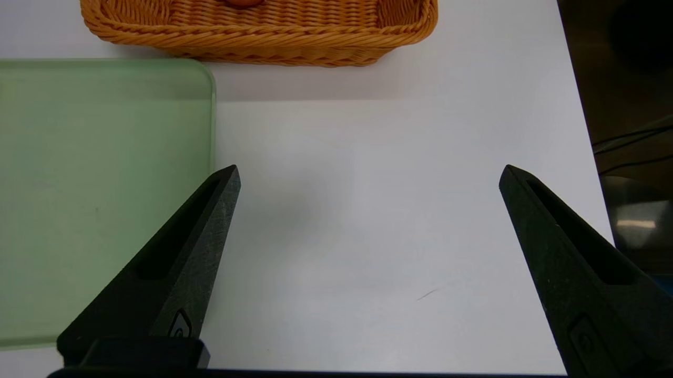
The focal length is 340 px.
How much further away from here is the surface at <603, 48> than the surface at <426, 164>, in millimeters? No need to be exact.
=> 1085 mm
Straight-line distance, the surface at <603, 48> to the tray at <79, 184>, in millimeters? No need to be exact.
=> 1880 mm
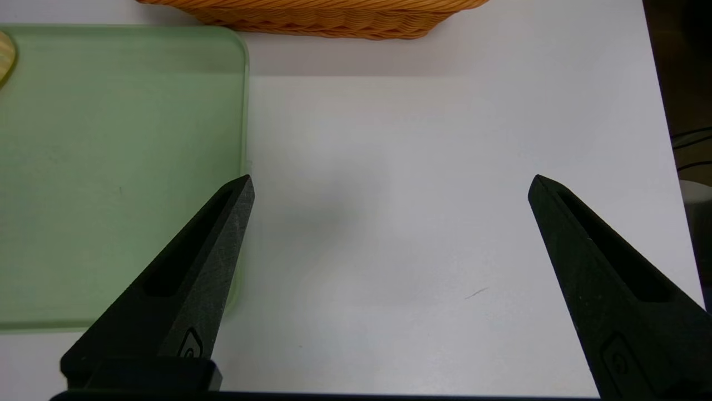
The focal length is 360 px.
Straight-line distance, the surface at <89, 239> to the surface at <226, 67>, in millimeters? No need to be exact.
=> 194 mm
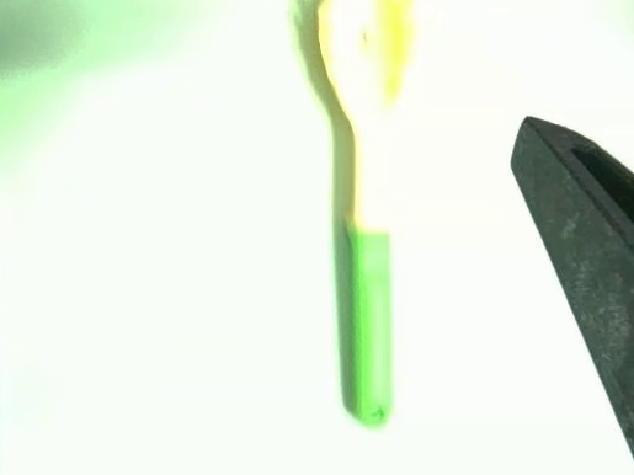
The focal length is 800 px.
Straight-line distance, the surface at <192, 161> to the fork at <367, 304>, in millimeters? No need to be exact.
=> 85 mm
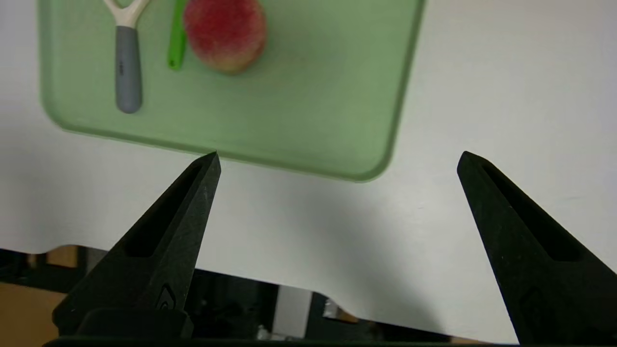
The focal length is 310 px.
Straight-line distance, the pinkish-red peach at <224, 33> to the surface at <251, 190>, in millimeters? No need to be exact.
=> 164 mm
